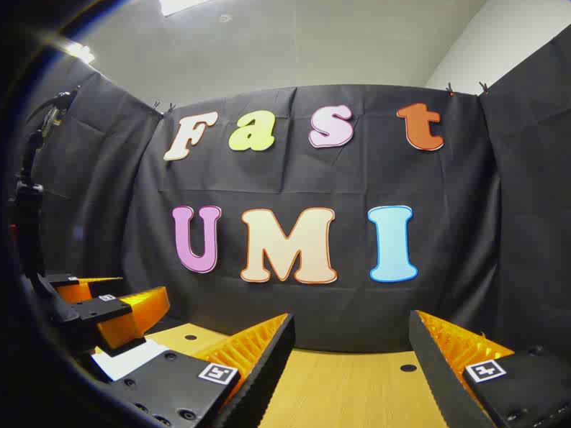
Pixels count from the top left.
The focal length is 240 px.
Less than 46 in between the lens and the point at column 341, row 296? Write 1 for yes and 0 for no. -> 1
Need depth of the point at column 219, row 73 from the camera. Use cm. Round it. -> That's 197 cm.
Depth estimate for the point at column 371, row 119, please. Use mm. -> Approximately 861 mm.
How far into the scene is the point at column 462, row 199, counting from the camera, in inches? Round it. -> Maybe 26 in.
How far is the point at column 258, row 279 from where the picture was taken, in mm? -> Roughly 825 mm.
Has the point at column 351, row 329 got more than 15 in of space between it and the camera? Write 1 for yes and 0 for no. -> 1
